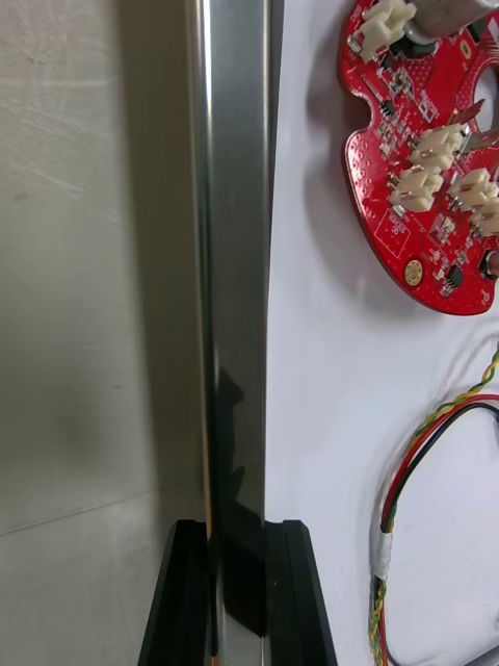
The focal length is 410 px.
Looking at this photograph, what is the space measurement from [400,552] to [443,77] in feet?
0.569

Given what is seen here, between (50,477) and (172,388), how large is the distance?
35mm

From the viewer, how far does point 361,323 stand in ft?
0.424

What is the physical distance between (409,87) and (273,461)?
114 mm

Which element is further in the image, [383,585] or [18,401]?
[383,585]

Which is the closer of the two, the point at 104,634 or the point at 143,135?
the point at 143,135

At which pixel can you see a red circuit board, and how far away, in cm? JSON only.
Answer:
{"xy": [426, 178], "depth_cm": 11.4}

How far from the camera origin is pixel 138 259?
92 mm

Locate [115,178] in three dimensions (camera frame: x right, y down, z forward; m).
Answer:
(-0.026, -0.032, 0.086)

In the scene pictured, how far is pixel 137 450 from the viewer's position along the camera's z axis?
4.02 inches

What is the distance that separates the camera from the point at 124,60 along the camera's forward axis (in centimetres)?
8.1

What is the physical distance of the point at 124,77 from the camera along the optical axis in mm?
82

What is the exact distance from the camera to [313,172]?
0.356 ft

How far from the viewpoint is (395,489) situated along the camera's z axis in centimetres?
15.6

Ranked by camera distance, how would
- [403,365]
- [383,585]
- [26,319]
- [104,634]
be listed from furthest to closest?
[383,585], [403,365], [104,634], [26,319]

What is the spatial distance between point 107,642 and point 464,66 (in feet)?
0.634

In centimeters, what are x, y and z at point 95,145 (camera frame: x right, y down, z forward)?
(-3.0, -3.8, 8.3)

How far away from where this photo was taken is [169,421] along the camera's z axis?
10.6 centimetres
